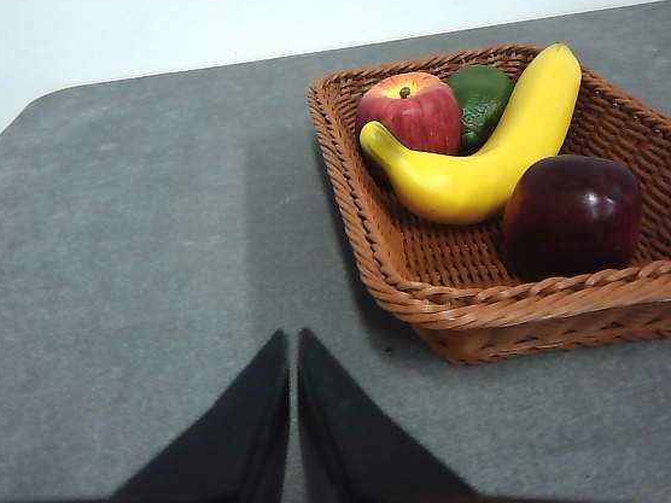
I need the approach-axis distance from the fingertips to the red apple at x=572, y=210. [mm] roughly 129 mm
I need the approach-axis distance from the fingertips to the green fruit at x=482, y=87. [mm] roughly 282 mm
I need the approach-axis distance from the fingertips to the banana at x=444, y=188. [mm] roughly 180 mm
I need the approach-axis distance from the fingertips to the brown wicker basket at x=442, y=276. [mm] roughly 161 mm
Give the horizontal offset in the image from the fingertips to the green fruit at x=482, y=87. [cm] right: 12.9 cm
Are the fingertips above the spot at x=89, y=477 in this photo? yes
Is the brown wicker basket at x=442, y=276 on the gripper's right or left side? right
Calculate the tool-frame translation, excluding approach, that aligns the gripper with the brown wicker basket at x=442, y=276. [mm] right: 79 mm, down: 64 mm
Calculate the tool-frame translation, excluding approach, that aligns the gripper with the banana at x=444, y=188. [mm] right: 81 mm, down: 21 mm
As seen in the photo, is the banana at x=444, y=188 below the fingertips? no
